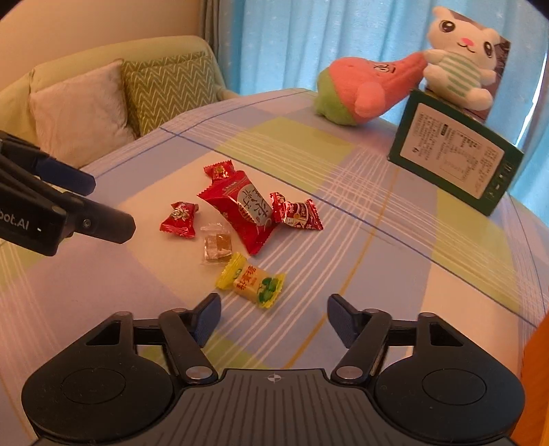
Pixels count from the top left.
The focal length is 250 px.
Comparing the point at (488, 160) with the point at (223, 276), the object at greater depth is the point at (488, 160).
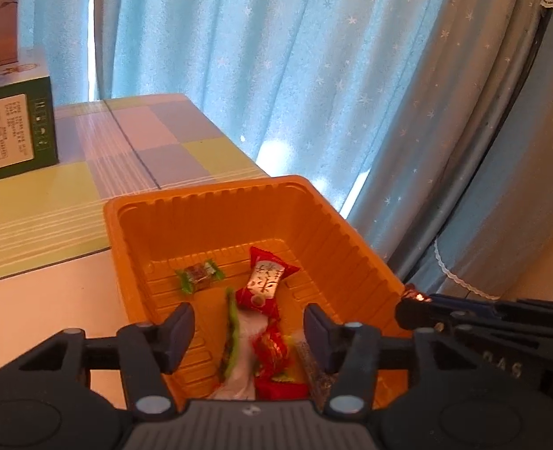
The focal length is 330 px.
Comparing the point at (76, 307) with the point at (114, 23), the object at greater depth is the point at (114, 23).
